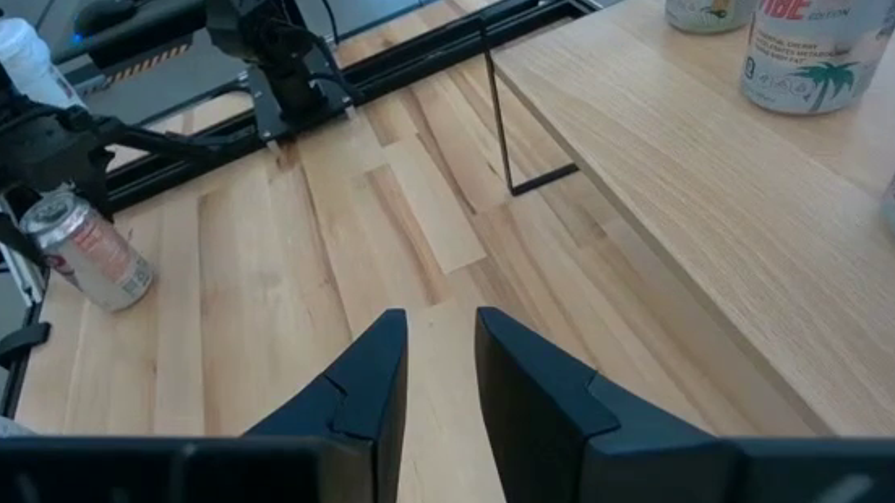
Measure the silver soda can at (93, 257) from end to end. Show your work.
Real size ≈ 12.9 cm
Edge pixels: (39, 203), (135, 300)
Apparent size = √((135 - 39)² + (300 - 203)²) = 136 px
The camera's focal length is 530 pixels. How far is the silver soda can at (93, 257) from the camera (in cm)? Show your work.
Depth = focal length · real size / apparent size = 530 · 12.9 / 136 = 50.3 cm
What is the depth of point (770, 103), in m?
0.278
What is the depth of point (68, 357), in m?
0.530
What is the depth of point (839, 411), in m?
0.187
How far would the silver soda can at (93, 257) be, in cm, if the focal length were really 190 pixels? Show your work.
Depth = focal length · real size / apparent size = 190 · 12.9 / 136 = 18.0 cm
